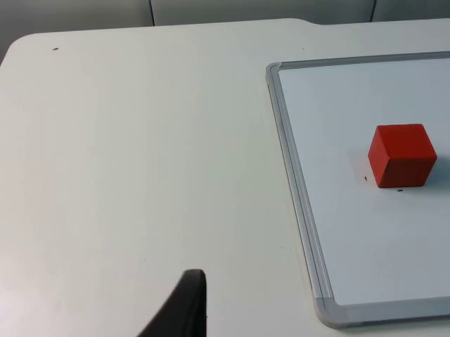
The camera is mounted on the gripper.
The red cube at (401, 155): how wide? A rough figure will do. Spell it out.
Answer: three inches
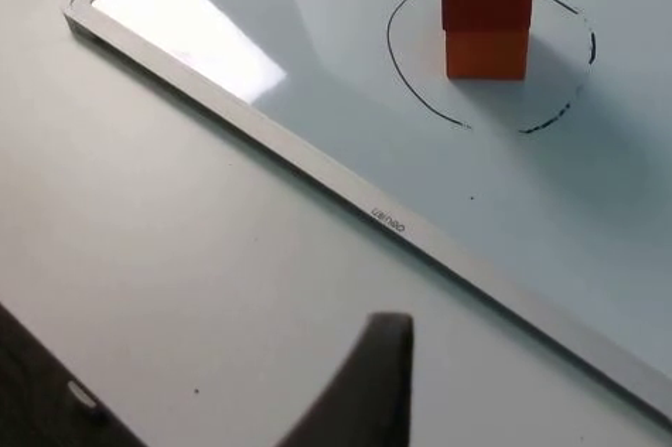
The orange cube at (487, 54): how wide? A rough figure will do. Spell it out.
Answer: two inches
